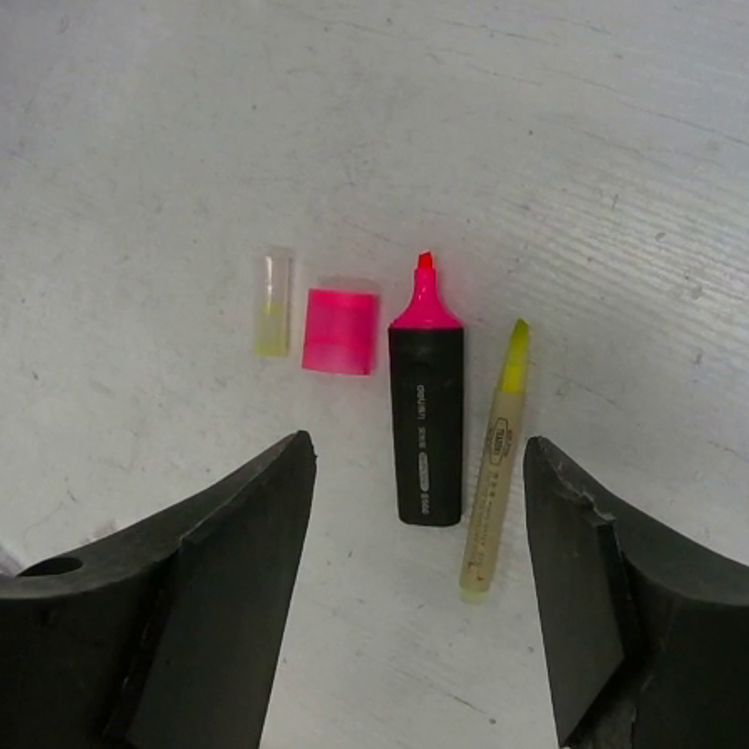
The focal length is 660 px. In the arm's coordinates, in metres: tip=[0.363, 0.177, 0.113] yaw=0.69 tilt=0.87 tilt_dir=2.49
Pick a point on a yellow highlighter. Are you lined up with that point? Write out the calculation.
Yellow highlighter: pixel (505, 416)
Spot straight below the gripper: (492, 414)
Error right in the picture ≈ 0.004 m
Error up in the picture ≈ 0.000 m
Picture right, in the arm's axes = (cos(yaw), sin(yaw)) = (cos(0.69), sin(0.69)) = (0.771, 0.637)
Picture up, in the arm's axes = (-sin(yaw), cos(yaw)) = (-0.637, 0.771)
Move = error right * picture right + error up * picture up = 0.004 * (0.771, 0.637) + 0.000 * (-0.637, 0.771) = (0.003, 0.003) m
New position = tip + move = (0.363, 0.177) + (0.003, 0.003) = (0.366, 0.180) m
Length of the move = sqrt(0.003^2 + 0.003^2) = 0.004 m
Lined up (within 0.02 m)? 0.004 < 0.02, so yes
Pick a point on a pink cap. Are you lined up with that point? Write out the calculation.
Pink cap: pixel (340, 319)
Spot straight below the gripper: (492, 414)
Error right in the picture ≈ -0.056 m
Error up in the picture ≈ 0.034 m
Picture right, in the arm's axes = (cos(yaw), sin(yaw)) = (cos(0.69), sin(0.69)) = (0.771, 0.637)
Picture up, in the arm's axes = (-sin(yaw), cos(yaw)) = (-0.637, 0.771)
Move = error right * picture right + error up * picture up = -0.056 * (0.771, 0.637) + 0.034 * (-0.637, 0.771) = (-0.065, -0.009) m
New position = tip + move = (0.363, 0.177) + (-0.065, -0.009) = (0.298, 0.168) m
Length of the move = sqrt((-0.065)^2 + (-0.009)^2) = 0.066 m
Lined up (within 0.02 m)? 0.066 >= 0.02, so no
